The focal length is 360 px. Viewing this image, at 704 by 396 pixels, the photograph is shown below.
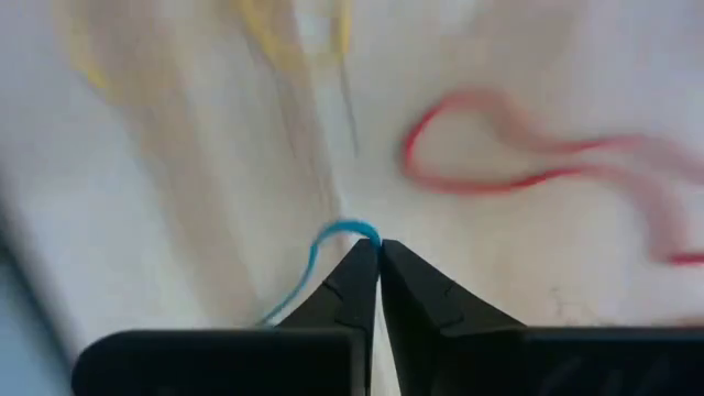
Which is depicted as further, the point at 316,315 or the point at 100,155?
the point at 100,155

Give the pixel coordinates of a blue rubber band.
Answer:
(349,224)

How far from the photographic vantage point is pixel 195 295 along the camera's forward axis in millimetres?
155

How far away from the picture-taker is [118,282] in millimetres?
157

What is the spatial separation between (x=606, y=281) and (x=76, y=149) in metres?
0.212

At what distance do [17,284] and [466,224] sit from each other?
19.8cm

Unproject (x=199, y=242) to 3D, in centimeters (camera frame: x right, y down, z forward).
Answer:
(-6.2, 1.8, 14.7)

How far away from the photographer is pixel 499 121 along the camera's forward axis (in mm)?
122

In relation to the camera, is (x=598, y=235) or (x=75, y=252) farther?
(x=75, y=252)

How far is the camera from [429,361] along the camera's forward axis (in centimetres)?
6.4

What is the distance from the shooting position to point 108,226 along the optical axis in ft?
0.486

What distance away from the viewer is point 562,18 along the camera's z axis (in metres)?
0.111

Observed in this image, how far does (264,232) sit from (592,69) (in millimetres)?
128

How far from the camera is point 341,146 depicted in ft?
0.425

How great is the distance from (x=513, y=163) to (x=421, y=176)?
0.032 m

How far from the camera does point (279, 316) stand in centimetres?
15.4

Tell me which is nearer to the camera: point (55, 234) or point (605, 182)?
point (605, 182)

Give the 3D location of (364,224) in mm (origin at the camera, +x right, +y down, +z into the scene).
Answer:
(6, 10, 138)
